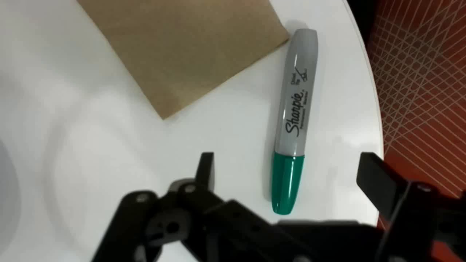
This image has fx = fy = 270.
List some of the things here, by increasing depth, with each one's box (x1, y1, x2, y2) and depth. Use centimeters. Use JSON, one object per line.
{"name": "green Sharpie marker", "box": [272, 29, 318, 215], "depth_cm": 18.2}
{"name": "brown paper napkin", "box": [78, 0, 288, 119], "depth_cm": 18.8}

